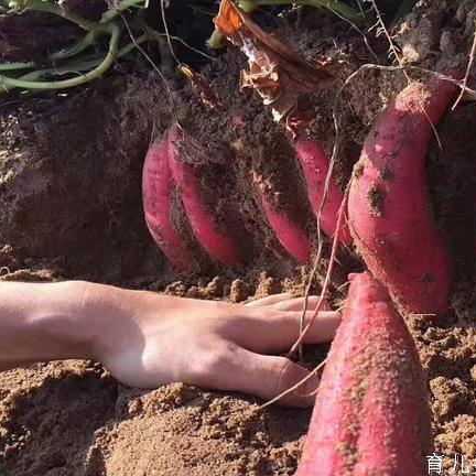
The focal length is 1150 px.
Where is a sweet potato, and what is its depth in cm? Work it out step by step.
Position in the image: (401, 202)
Edges: (401, 92), (406, 310)
Size in pixels = sqrt((406 - 401)**2 + (310 - 92)**2) = 218 px
Real size ~ 17.0 cm
Distance = focal length * real size / size in pixels = 1150 * 17.0 / 218 = 89.7 cm
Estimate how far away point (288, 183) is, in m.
1.013
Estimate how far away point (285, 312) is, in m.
1.004
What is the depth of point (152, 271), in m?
1.161
